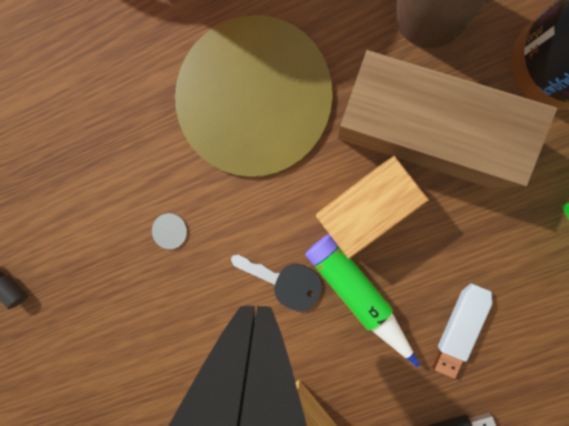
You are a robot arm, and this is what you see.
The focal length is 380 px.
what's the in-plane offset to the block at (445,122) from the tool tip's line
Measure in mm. 85 right, then 67 up
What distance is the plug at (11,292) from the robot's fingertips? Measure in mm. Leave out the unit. 178
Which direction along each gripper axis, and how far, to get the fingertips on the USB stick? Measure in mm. 109 right, then 44 down, then 44 forward
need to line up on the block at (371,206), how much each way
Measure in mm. 54 right, then 27 up
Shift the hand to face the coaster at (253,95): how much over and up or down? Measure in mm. 7 left, then 75 up
